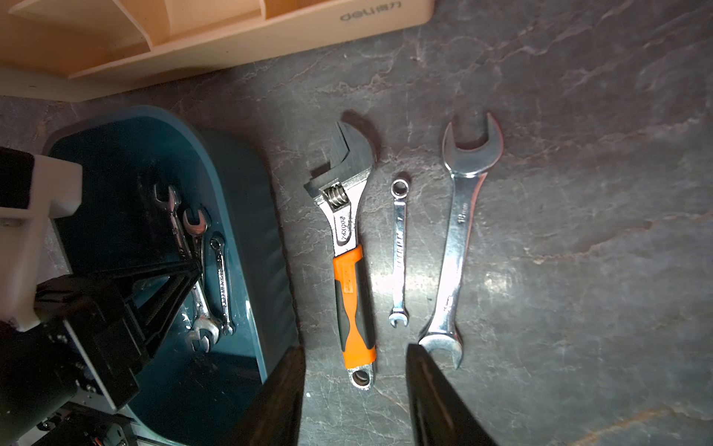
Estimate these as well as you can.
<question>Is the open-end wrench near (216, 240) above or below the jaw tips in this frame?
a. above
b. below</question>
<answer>a</answer>
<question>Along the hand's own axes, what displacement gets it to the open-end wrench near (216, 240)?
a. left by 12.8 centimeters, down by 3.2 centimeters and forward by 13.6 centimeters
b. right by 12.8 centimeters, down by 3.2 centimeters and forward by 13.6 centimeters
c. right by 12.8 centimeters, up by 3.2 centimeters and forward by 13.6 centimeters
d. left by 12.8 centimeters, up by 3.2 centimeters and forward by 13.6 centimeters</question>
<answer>a</answer>
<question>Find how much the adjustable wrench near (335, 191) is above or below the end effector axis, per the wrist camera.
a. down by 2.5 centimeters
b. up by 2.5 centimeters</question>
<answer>b</answer>
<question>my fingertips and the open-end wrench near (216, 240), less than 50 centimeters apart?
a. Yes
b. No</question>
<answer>a</answer>
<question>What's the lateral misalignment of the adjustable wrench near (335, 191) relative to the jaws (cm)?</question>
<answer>left by 1.4 centimeters</answer>
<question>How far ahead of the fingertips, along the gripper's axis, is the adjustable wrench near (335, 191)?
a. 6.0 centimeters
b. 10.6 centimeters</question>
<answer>b</answer>
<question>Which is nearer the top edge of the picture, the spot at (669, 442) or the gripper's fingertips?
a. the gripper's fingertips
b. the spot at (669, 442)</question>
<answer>a</answer>
